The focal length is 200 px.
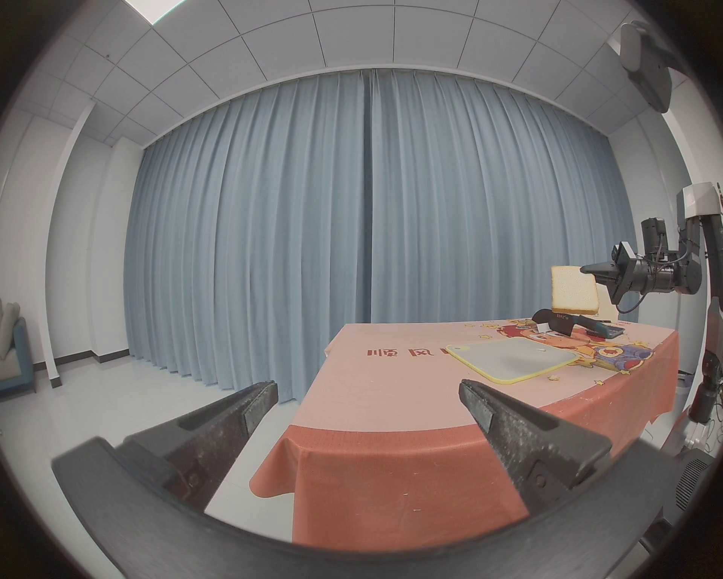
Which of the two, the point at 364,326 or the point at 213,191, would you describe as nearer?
the point at 364,326

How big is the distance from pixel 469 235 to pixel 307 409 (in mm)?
1321

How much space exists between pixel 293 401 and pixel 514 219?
6.854 ft

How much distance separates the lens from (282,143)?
1248mm

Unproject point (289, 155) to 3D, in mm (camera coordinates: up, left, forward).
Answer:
(1013, 547, 1261)

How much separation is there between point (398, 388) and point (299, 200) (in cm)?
132.5

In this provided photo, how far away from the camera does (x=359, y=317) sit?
3.948 ft

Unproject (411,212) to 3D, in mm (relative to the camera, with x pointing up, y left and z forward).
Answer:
(493, -321, 1195)

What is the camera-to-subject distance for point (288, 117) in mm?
1241

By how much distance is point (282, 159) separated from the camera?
4.051 ft

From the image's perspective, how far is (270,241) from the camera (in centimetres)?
127.8

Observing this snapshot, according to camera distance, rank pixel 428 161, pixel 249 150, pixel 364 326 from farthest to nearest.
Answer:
pixel 249 150
pixel 428 161
pixel 364 326

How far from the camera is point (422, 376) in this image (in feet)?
0.97

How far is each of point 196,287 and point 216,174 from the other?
39.06 inches

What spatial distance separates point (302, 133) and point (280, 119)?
330mm

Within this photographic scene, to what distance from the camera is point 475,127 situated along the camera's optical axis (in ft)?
3.69

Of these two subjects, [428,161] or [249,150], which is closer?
[428,161]

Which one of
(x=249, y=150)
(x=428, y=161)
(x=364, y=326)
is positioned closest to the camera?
(x=364, y=326)

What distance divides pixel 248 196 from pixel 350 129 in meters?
0.92

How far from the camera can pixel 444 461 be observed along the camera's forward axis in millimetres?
138

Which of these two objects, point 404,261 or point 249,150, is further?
point 249,150

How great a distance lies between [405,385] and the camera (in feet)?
0.88

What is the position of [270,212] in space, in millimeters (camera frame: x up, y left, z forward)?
(547, 652, 1278)
